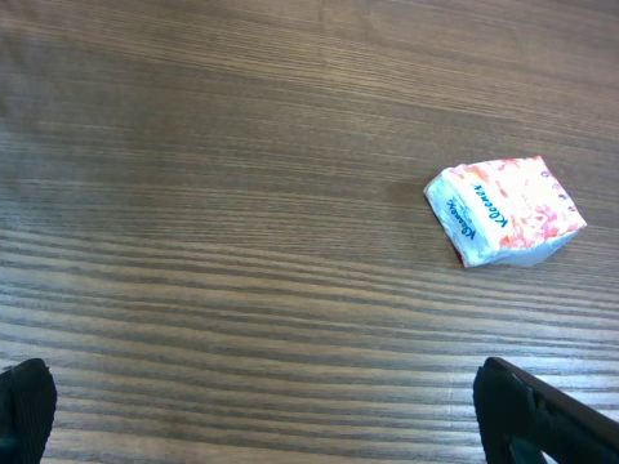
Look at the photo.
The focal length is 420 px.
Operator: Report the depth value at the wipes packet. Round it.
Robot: 9 in.
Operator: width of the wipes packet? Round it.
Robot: 3 in.
